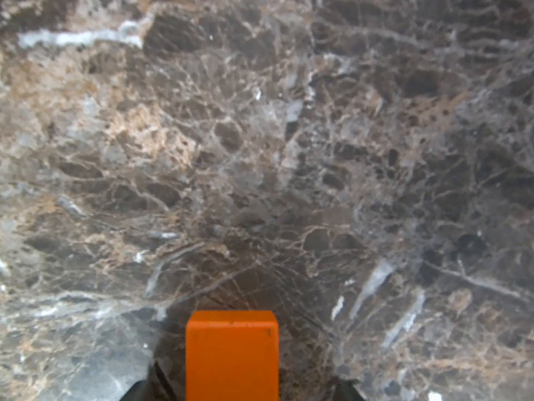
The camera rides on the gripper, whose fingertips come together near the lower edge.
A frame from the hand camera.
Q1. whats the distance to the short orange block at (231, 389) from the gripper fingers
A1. Approx. 1.4 cm.

